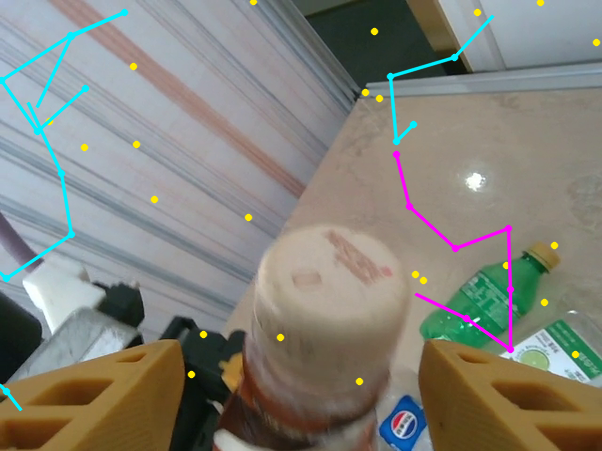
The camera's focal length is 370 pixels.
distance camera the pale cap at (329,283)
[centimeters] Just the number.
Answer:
7.4
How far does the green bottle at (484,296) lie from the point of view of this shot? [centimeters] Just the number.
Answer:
37.8
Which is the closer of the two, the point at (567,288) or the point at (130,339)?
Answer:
point at (130,339)
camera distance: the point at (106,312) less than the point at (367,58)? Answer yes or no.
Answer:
Yes.
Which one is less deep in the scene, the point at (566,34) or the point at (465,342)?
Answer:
point at (465,342)
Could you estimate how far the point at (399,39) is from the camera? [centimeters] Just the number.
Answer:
221.8
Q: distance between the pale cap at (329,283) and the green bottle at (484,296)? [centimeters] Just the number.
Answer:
36.2
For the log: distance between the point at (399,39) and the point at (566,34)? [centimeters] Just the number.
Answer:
187.7
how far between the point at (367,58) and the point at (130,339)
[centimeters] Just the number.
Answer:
251.7
